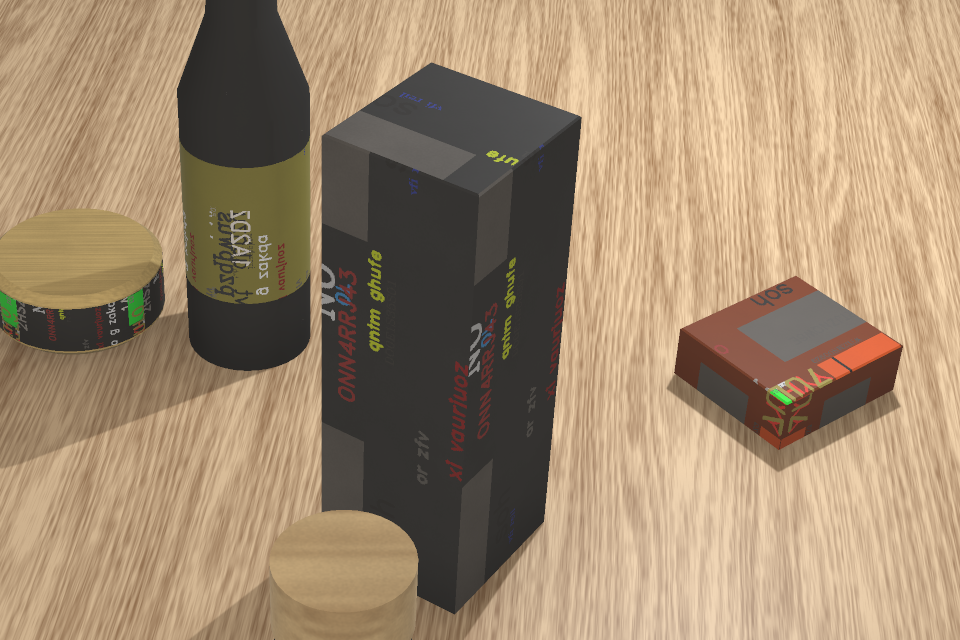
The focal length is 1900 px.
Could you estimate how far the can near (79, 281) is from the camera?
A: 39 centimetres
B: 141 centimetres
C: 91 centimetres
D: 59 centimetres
C: 91 centimetres
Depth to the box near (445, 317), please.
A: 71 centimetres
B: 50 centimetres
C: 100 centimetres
A: 71 centimetres
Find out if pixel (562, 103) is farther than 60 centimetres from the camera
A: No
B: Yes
B: Yes
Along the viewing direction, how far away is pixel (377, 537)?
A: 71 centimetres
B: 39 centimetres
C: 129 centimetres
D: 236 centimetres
B: 39 centimetres
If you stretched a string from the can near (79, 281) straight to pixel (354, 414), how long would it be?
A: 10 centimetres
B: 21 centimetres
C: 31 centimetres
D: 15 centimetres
B: 21 centimetres
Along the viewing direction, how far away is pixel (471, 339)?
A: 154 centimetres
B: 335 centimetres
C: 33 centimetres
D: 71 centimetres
D: 71 centimetres
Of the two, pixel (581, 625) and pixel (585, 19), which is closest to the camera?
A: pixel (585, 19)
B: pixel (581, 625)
B: pixel (581, 625)
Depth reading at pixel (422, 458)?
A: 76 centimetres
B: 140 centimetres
A: 76 centimetres
